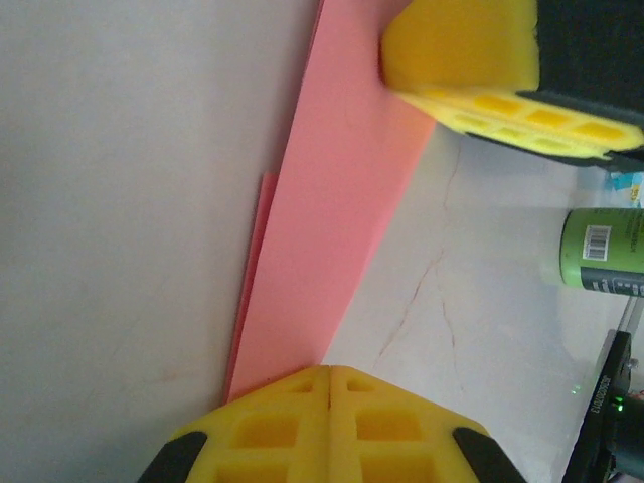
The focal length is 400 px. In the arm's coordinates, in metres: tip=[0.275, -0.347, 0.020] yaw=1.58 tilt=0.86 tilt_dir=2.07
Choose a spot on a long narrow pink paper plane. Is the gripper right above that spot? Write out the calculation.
Long narrow pink paper plane: pixel (356, 141)
Where the gripper would land: (313, 381)
Gap right in the picture ≈ 0.015 m
Gap up in the picture ≈ 0.059 m
Picture right, in the arm's axes = (cos(yaw), sin(yaw)) = (cos(1.58), sin(1.58)) = (-0.009, 1.000)
Picture up, in the arm's axes = (-sin(yaw), cos(yaw)) = (-1.000, -0.009)
Move = gap right × picture right + gap up × picture up = 0.015 × (-0.009, 1.000) + 0.059 × (-1.000, -0.009) = (-0.059, 0.014) m
Goal = tip + move = (0.275, -0.347) + (-0.059, 0.014) = (0.216, -0.333) m
Distance to move = √((-0.059)² + 0.014²) = 0.061 m
Lined up (within 0.02 m)? 0.061 ≥ 0.02, so no
